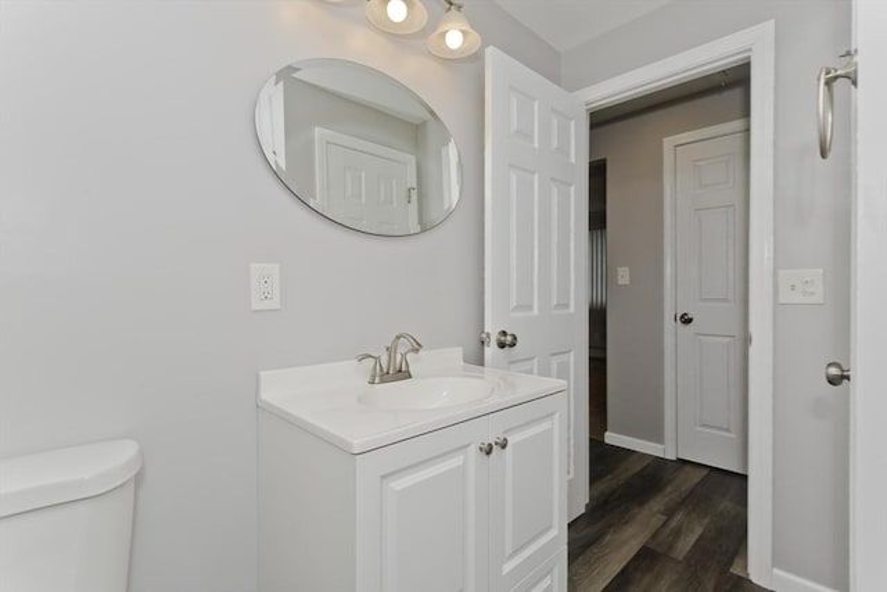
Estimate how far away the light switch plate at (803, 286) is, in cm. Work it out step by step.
Endpoints: (777, 286), (824, 286)
True span: about 16.9 cm
Span in the image = 824 - 777 = 47 px
Focal length: about 420 px
Depth = focal length * true span / span in the image = 420 * 16.9 / 47 = 151.0 cm
